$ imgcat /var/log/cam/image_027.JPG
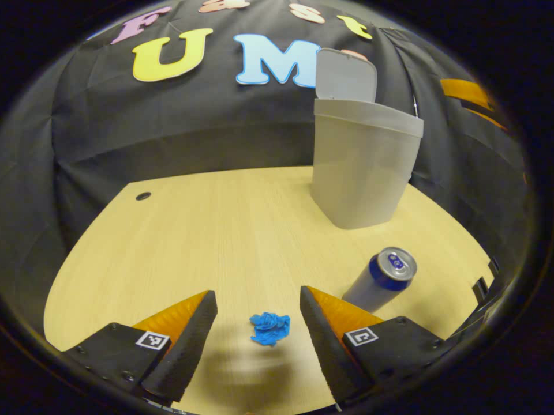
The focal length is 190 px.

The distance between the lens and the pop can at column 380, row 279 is 6.3 in.
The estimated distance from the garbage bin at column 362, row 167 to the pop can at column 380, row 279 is 9.2 in.
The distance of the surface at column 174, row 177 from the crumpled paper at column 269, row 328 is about 26.7 in.
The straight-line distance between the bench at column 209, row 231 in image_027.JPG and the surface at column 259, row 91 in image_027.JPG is 23.0 in.
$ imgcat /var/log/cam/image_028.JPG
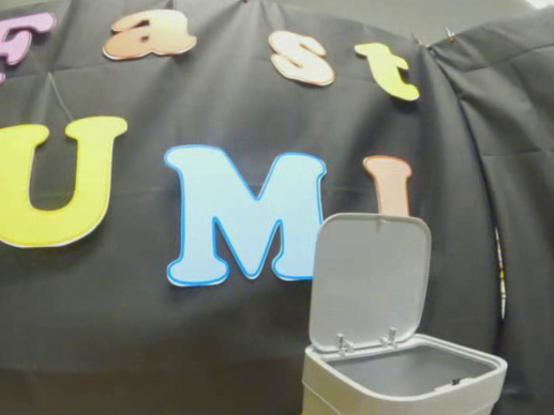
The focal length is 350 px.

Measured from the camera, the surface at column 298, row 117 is 36.4 in away.
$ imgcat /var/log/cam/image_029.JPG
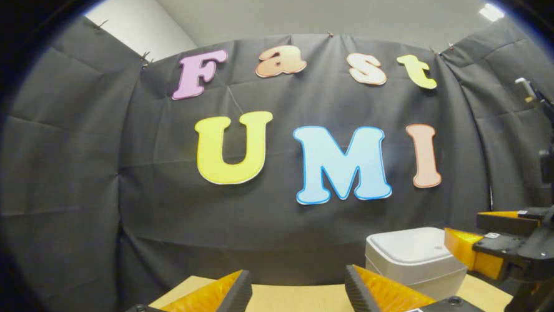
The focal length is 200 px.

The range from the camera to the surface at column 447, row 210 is 26.2 in.
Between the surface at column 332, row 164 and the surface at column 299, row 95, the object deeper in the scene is the surface at column 299, row 95.
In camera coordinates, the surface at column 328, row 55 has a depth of 37.0 in.
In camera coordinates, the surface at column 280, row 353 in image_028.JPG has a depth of 26.7 in.
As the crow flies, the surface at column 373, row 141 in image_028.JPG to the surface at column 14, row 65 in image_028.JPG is 41.8 in.
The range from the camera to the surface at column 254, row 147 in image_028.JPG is 33.5 in.
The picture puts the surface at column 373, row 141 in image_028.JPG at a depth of 40.6 in.
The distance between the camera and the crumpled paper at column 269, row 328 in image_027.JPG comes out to 7.4 in.
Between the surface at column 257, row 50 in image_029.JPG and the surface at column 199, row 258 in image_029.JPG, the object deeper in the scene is the surface at column 257, row 50 in image_029.JPG.
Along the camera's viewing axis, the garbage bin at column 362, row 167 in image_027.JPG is 12.4 in out.
